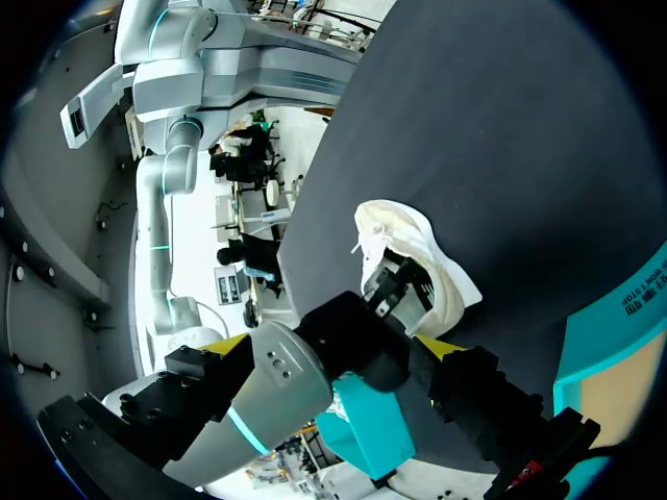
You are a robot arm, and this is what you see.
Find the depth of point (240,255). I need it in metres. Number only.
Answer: 2.111
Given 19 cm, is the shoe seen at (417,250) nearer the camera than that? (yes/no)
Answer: no
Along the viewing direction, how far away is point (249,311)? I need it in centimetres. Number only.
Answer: 283.7
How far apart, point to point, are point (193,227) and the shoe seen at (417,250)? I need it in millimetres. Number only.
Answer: 3913
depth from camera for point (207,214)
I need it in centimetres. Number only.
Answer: 348.4
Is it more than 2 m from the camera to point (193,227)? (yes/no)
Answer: yes
